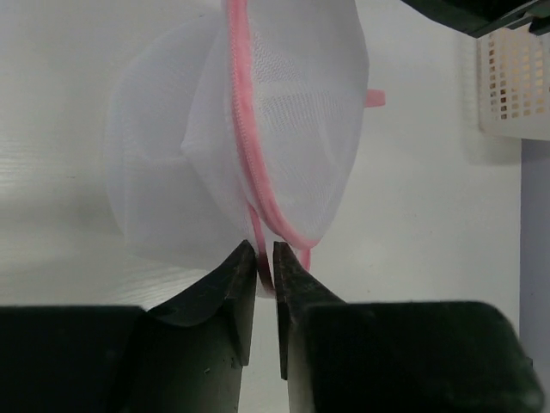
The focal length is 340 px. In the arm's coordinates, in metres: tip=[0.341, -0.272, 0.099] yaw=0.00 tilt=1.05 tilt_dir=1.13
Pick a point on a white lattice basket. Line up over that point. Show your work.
White lattice basket: pixel (512, 56)
Spot straight below the gripper: (193, 238)
Gap right in the picture ~ 0.380 m
Gap up in the picture ~ 0.204 m
Picture right, in the arm's axes = (cos(yaw), sin(yaw)) = (cos(0.00), sin(0.00)) = (1.000, 0.000)
Picture up, in the arm's axes = (-sin(yaw), cos(yaw)) = (0.000, 1.000)
Move = gap right * picture right + gap up * picture up = 0.380 * (1.000, 0.000) + 0.204 * (0.000, 1.000) = (0.380, 0.204) m
Target = tip + move = (0.341, -0.272) + (0.380, 0.204) = (0.721, -0.068) m
Distance to move = sqrt(0.380**2 + 0.204**2) = 0.431 m
Lined up before the move (within 0.02 m)? 0.431 >= 0.02, so no
